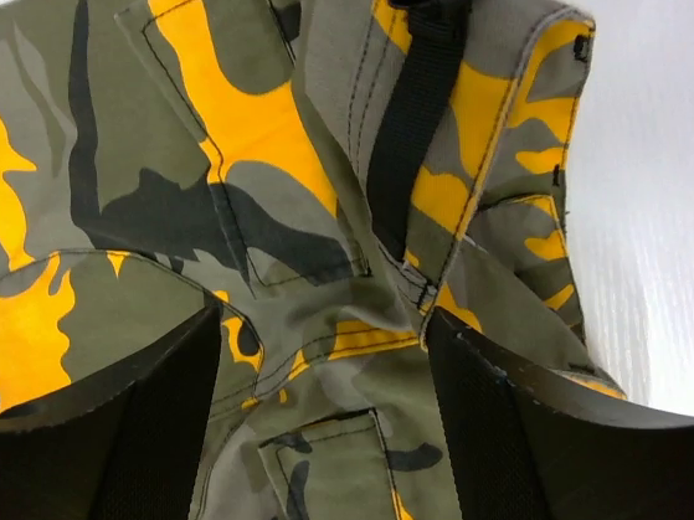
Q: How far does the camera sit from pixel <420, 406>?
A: around 22.0 cm
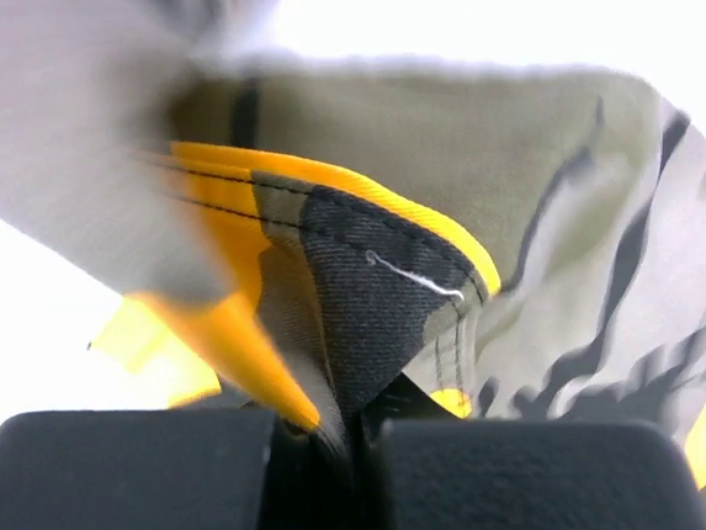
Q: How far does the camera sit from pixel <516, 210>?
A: around 20.8 cm
